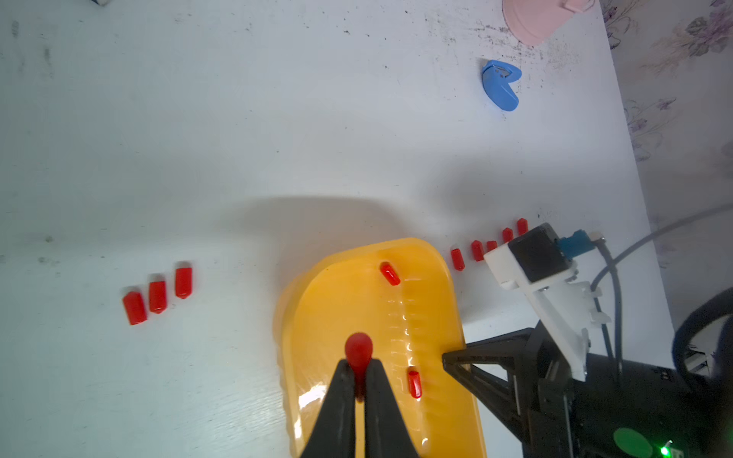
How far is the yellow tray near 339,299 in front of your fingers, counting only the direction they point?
approx. 13.6 cm

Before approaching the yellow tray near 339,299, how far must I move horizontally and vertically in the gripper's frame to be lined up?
2.4 cm to the left, then 9.0 cm down

